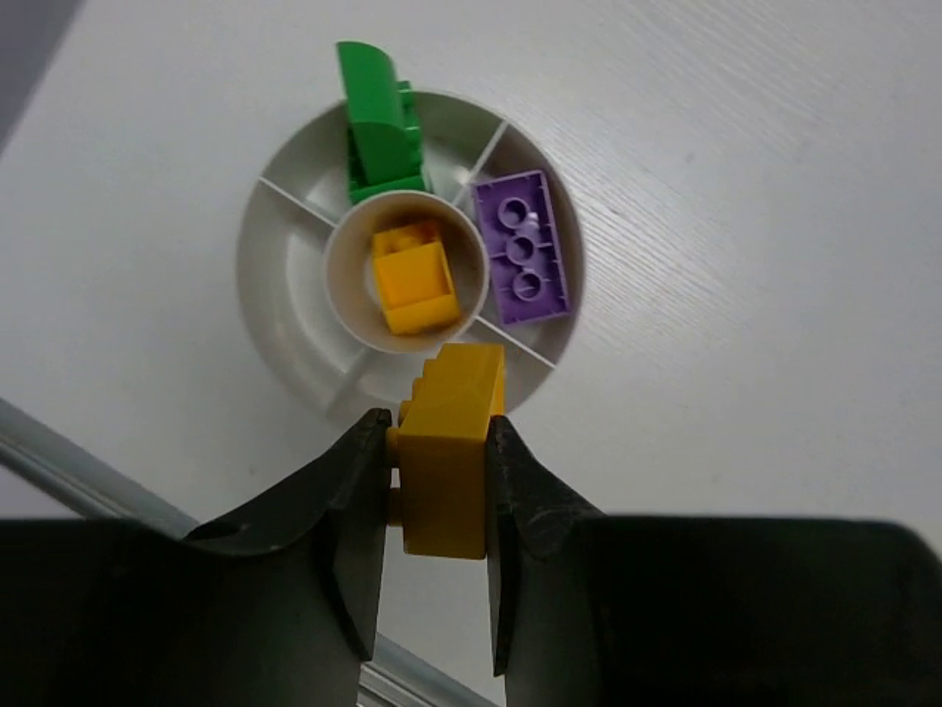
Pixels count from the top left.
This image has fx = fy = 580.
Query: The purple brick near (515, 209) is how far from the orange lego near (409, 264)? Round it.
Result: 5 cm
